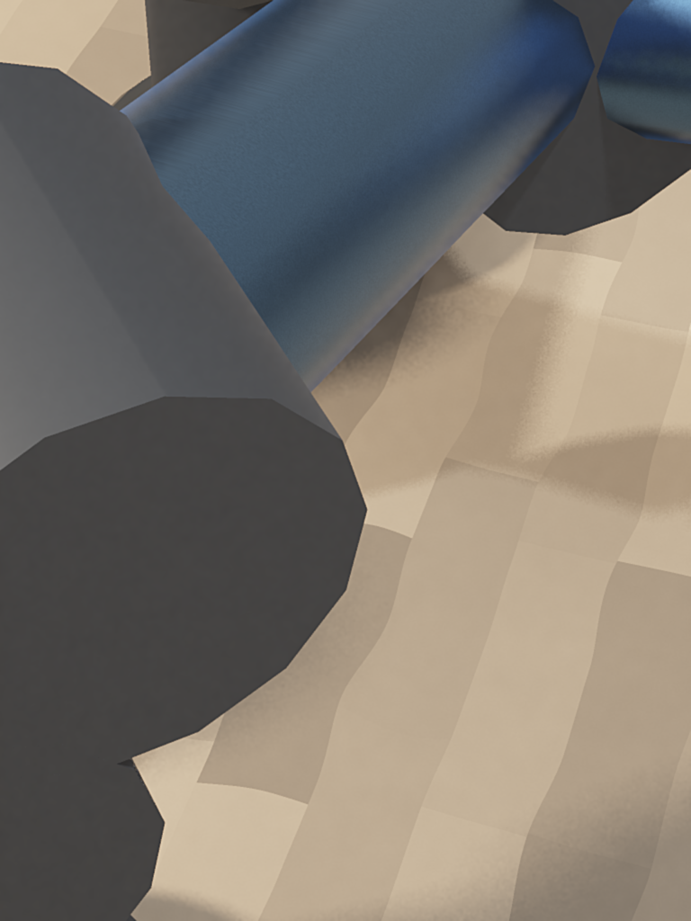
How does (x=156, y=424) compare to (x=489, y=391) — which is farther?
(x=489, y=391)

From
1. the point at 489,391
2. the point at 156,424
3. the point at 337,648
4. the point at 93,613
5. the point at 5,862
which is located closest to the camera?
the point at 156,424

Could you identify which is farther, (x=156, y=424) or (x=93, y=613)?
(x=93, y=613)

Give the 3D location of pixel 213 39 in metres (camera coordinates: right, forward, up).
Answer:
(-0.046, 0.819, 0.146)

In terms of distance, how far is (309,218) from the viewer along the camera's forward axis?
517 mm

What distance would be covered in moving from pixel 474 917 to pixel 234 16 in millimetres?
317

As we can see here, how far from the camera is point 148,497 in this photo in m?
0.43

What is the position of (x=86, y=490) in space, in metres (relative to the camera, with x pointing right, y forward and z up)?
(-0.047, 0.426, -0.005)

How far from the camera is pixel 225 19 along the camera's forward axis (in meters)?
0.81

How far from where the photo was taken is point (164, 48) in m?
0.84

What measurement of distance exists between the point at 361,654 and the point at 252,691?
0.947 feet

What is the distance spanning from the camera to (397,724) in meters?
0.76

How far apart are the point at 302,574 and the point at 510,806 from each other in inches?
11.18

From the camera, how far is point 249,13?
2.647 feet

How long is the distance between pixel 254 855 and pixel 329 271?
262 millimetres

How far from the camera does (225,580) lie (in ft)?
1.51

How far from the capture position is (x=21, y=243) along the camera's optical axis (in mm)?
447

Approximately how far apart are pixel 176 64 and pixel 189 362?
427mm

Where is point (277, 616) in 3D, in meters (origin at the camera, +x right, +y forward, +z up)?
(-0.014, 0.476, -0.032)

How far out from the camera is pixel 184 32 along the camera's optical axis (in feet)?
2.70

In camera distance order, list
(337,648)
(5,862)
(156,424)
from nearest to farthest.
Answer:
(156,424)
(5,862)
(337,648)

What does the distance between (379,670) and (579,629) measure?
0.226 feet

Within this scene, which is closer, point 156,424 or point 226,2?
point 156,424
